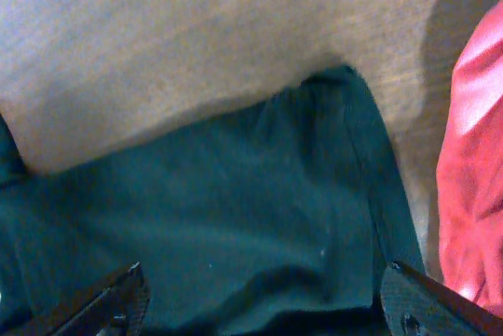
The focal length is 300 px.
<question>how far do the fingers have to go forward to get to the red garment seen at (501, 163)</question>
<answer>3.9cm</answer>
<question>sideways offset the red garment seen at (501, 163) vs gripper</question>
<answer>9.5cm right</answer>
